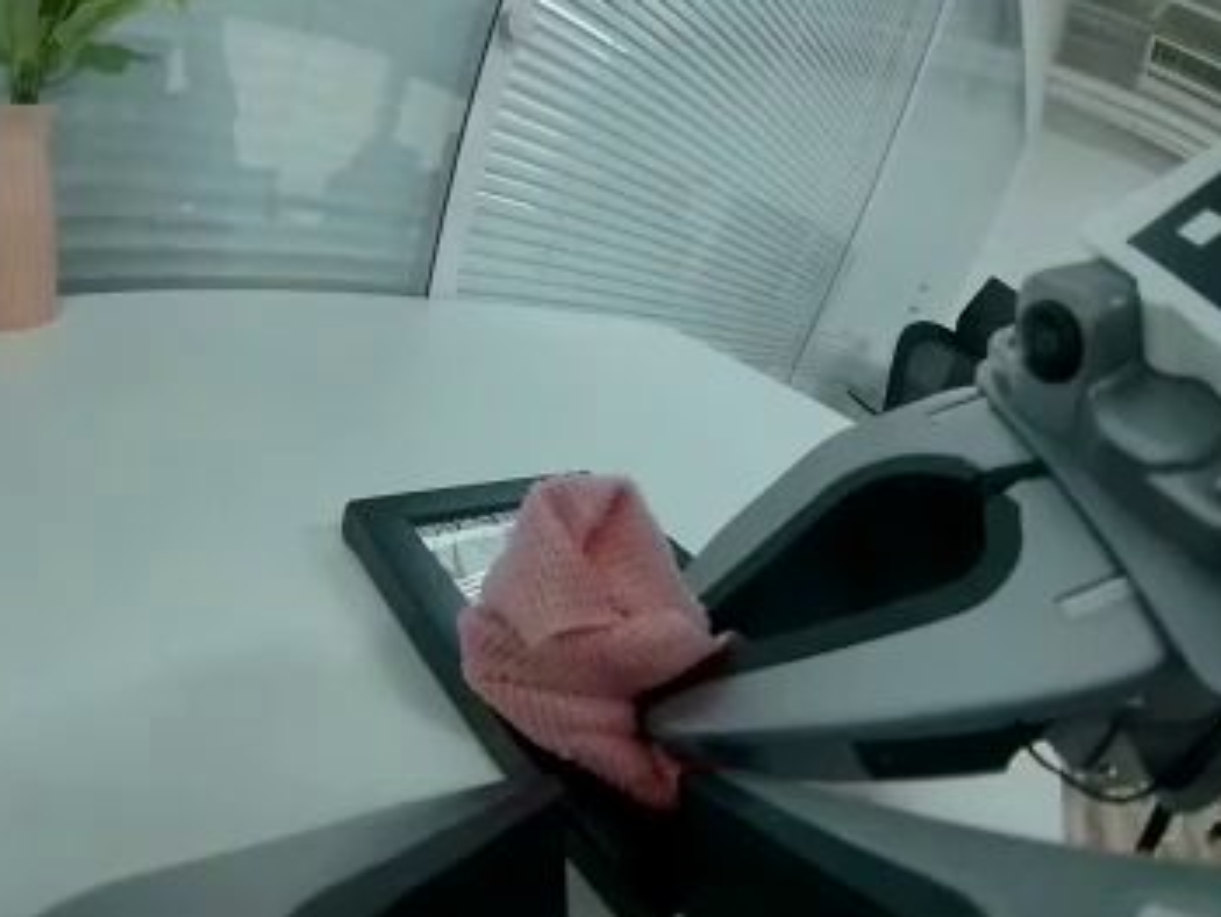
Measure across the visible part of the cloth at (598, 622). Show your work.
Physical size ≈ 5.1 cm
Opposite edges: (493, 565), (689, 672)
Size in pixels = √((689 - 493)² + (672 - 565)²) = 223 px
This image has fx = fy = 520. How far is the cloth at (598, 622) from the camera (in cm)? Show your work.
Distance from the camera = focal length × physical size / size in pixels = 520 × 5.1 / 223 = 11.9 cm
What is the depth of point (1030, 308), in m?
0.104
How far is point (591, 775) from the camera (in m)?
0.126
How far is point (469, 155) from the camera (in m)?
0.446
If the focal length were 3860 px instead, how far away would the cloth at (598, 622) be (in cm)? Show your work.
Distance from the camera = focal length × physical size / size in pixels = 3860 × 5.1 / 223 = 88.3 cm
